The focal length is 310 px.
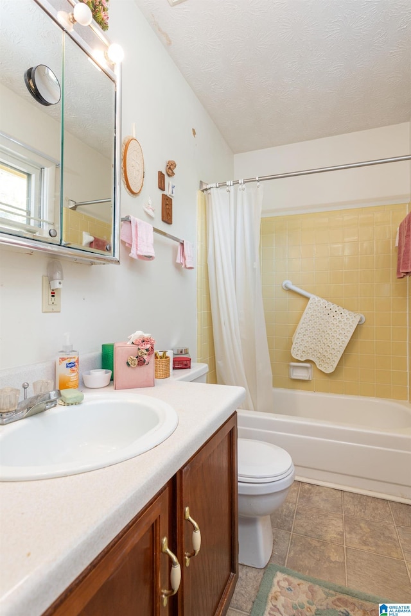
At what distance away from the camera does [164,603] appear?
0.62 meters

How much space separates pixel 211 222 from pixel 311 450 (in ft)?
5.40

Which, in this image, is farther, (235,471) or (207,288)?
(207,288)

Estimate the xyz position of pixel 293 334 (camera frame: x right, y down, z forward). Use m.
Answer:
(0.80, 0.24, 2.79)

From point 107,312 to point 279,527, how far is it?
135 centimetres

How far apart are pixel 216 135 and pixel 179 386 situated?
2.18 metres

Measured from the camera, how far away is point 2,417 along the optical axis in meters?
0.71

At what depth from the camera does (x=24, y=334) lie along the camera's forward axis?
951 millimetres

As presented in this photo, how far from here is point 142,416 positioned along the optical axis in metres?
0.87

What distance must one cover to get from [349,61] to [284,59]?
1.25 ft

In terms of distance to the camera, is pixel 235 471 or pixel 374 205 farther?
pixel 374 205

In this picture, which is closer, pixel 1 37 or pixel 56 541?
pixel 56 541

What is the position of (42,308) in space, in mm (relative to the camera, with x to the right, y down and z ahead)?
(-539, 3, 1011)

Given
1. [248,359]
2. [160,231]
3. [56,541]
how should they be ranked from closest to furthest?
[56,541]
[160,231]
[248,359]

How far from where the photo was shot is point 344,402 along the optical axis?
2537 mm

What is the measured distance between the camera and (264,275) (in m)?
2.92

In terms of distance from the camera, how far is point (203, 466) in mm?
802

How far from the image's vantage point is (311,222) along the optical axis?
2760 mm

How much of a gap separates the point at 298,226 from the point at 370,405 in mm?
1633

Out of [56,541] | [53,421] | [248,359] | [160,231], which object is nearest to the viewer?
[56,541]

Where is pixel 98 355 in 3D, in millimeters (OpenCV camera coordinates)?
(-428, 192, 1229)

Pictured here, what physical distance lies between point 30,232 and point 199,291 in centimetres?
141

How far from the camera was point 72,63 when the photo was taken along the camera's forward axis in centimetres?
105
